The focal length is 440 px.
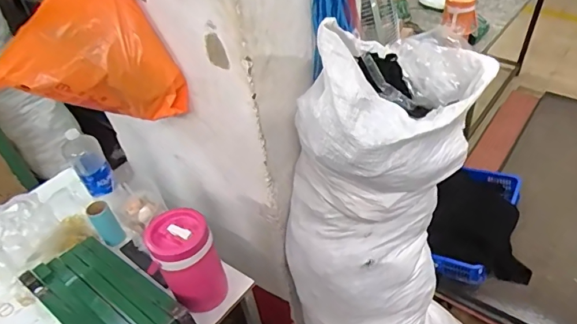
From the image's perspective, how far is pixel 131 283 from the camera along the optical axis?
1148 mm

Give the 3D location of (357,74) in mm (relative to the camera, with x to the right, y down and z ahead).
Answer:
(123, -153, 792)

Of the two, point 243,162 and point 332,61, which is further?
point 243,162

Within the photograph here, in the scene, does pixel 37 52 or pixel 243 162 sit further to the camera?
pixel 243 162

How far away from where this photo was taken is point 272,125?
105.0cm

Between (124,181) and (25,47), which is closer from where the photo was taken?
(25,47)

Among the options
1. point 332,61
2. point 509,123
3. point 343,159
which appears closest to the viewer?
point 332,61

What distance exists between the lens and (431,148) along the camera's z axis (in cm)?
89.9

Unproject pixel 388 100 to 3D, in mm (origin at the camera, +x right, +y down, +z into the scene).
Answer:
(197, -119, 862)

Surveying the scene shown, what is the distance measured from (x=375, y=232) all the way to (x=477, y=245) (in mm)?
856

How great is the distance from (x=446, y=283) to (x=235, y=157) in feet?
3.420

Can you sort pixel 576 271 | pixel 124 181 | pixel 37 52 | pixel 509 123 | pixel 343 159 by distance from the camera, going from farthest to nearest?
pixel 509 123 → pixel 576 271 → pixel 124 181 → pixel 37 52 → pixel 343 159

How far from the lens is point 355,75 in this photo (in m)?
0.771

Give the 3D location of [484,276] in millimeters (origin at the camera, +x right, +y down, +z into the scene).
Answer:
(771, 448, 1654)

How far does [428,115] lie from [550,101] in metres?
1.978

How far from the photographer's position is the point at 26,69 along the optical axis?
934 millimetres

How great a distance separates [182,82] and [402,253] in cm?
66.8

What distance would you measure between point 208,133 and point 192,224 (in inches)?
11.24

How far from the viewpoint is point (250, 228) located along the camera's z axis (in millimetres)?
1339

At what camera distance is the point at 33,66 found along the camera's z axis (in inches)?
37.41

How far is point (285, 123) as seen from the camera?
3.582ft

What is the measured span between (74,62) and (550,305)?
1734mm

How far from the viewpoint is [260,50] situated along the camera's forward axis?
0.913m
